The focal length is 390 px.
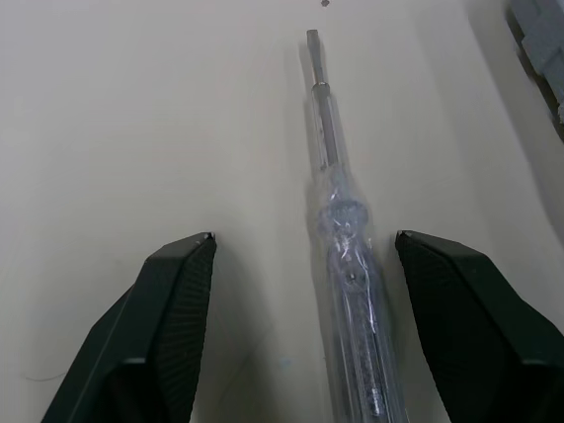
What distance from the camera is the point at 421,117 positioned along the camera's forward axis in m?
0.12

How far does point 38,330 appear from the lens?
3.69 inches

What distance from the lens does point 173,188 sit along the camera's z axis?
10.7 cm

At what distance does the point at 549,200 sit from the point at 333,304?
69 mm

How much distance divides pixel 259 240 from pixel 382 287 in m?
0.03

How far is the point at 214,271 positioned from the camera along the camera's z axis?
10.0 centimetres

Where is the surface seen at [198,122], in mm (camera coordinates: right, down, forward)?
(-25, -26, 114)

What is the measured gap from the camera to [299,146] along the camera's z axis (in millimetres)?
111

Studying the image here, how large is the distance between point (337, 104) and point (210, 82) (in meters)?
0.04

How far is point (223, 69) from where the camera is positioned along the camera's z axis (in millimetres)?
120

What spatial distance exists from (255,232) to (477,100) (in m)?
0.08

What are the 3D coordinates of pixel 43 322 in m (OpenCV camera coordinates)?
(-0.058, 0.027, 0.094)

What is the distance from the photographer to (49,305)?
0.10 metres

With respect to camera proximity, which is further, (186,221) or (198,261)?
(186,221)

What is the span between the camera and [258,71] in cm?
11.9

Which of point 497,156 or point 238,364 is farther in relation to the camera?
point 497,156

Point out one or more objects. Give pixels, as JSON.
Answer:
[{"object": "clear-handled screwdriver", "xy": [343, 259]}]
